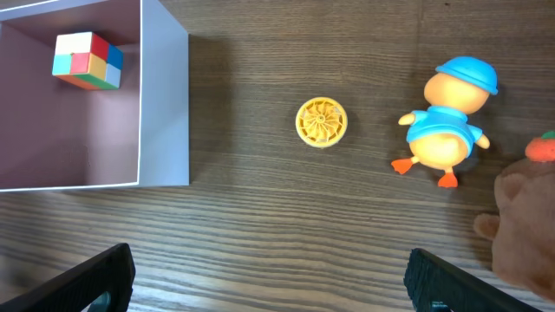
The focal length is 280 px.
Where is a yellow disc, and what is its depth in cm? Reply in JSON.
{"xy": [321, 121], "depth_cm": 28.2}
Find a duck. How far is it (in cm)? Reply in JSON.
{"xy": [442, 138], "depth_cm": 24.0}
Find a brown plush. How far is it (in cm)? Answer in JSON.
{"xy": [519, 230], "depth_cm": 22.5}
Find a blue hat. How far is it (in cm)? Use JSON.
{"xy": [471, 69], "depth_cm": 23.9}
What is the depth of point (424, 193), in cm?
28.0
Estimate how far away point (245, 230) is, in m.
0.310
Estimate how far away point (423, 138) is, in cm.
24.9
